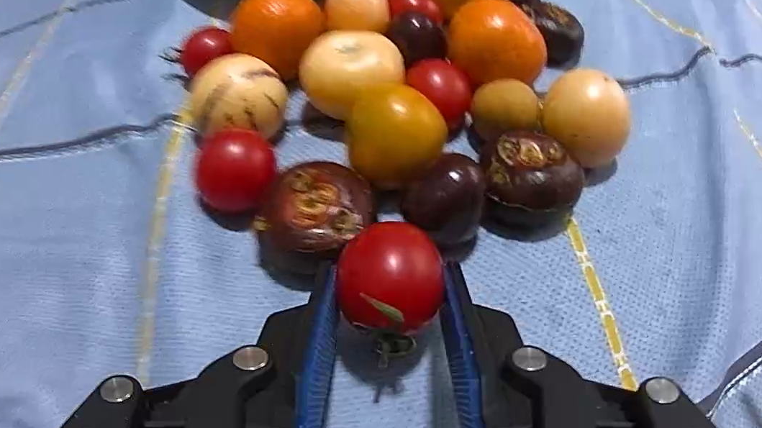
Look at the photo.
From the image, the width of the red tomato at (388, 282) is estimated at 2.6 centimeters.
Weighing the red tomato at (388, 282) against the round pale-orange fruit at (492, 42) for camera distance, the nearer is the red tomato.
